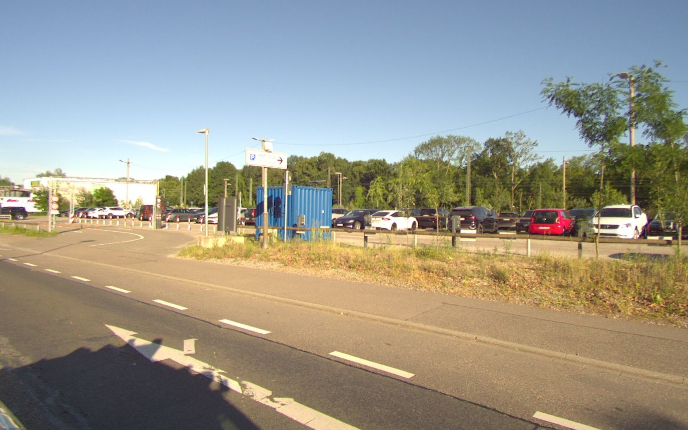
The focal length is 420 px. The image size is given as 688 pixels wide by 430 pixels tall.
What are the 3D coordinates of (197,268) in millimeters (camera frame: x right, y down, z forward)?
(-3843, 1376, 10884)

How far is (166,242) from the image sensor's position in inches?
745

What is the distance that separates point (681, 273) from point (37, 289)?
11127mm

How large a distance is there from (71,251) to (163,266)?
7264 millimetres

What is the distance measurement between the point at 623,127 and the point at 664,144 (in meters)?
1.03

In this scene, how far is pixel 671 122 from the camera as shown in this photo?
821 centimetres

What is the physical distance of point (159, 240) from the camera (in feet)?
65.7

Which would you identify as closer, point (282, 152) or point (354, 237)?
point (282, 152)

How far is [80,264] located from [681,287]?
45.6ft

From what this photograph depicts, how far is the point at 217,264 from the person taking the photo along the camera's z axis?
38.4 feet

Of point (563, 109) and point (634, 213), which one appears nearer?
point (563, 109)

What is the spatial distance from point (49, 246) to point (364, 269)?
52.5ft

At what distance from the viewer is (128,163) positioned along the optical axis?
197ft

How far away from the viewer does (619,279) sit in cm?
737

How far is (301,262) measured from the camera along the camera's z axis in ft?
36.5

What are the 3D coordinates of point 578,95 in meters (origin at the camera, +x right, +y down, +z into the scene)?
(4.82, -2.41, 8.77)

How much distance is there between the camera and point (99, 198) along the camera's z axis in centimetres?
7686

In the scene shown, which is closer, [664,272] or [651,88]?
[664,272]

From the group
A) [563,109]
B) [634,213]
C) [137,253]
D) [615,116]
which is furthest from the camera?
[634,213]

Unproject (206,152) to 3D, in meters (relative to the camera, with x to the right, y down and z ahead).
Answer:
(-5.39, -2.37, 16.10)

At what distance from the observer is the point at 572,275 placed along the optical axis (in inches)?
306

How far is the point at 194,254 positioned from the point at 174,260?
1.22 m

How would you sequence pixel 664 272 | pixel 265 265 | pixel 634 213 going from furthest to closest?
pixel 634 213 > pixel 265 265 > pixel 664 272
